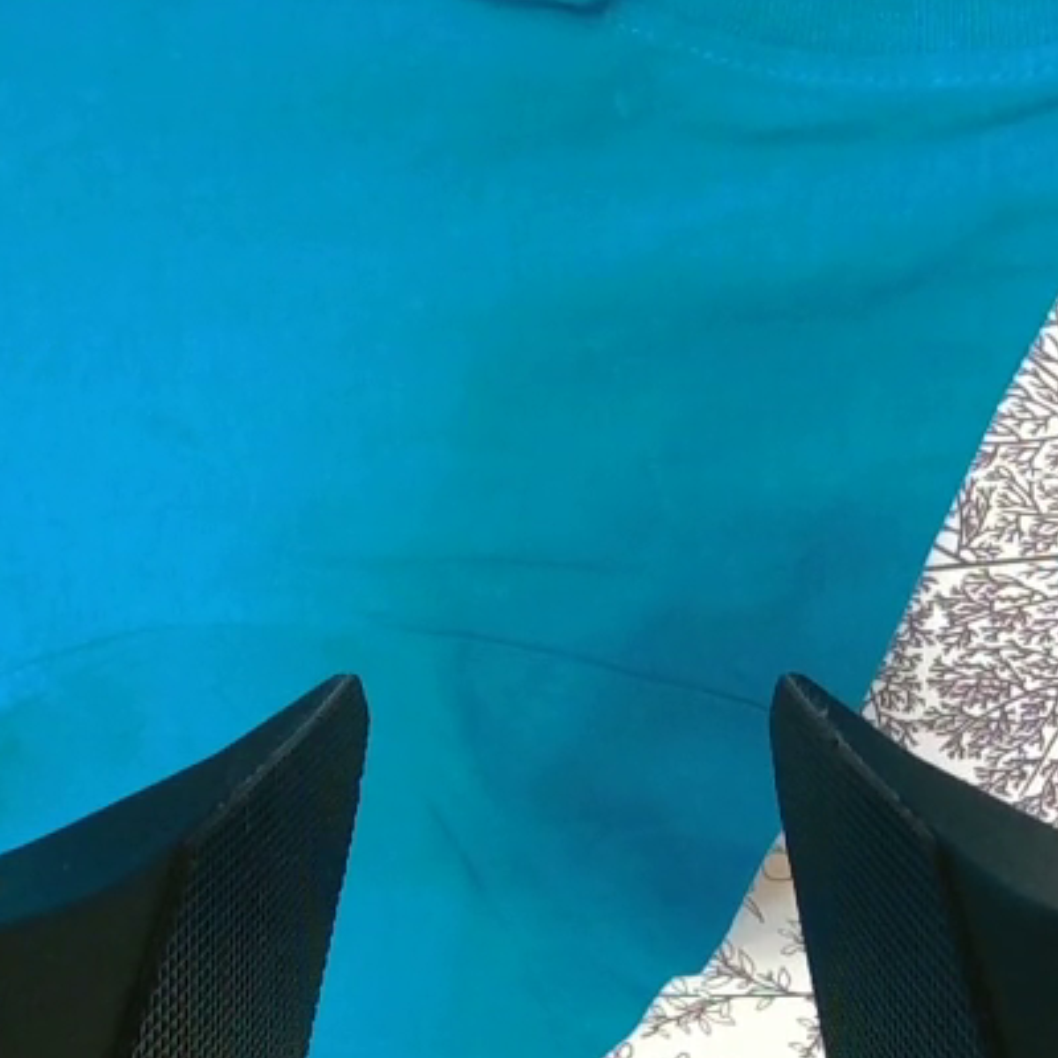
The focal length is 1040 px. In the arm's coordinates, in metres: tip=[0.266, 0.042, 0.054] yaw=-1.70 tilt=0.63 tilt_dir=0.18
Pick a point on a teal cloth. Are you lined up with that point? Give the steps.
Teal cloth: at (231, 329)
Where the gripper would land, going straight down: (620, 604)
Offset right in the image ~ -0.073 m
Offset up in the image ~ 0.048 m
Image right, in the arm's axes = (cos(yaw), sin(yaw)) = (cos(-1.70), sin(-1.70)) = (-0.129, -0.992)
Image up, in the arm's axes = (-sin(yaw), cos(yaw)) = (0.992, -0.129)
Move = offset right * image right + offset up * image up = -0.073 * (-0.129, -0.992) + 0.048 * (0.992, -0.129) = (0.057, 0.066) m
Target = tip + move = (0.266, 0.042) + (0.057, 0.066) = (0.323, 0.108) m
Length of the move = sqrt(0.057**2 + 0.066**2) = 0.087 m
Lined up (within 0.02 m)? 0.087 >= 0.02, so no
